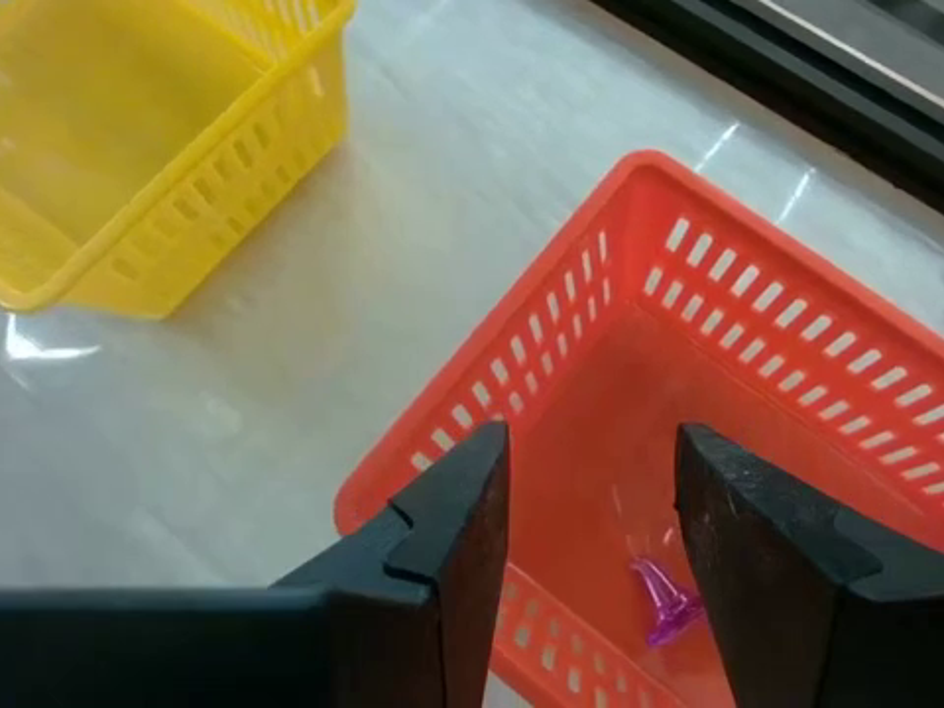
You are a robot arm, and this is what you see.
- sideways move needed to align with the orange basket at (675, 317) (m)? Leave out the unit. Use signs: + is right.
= 0.028
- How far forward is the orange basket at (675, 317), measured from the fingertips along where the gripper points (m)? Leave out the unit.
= 0.089
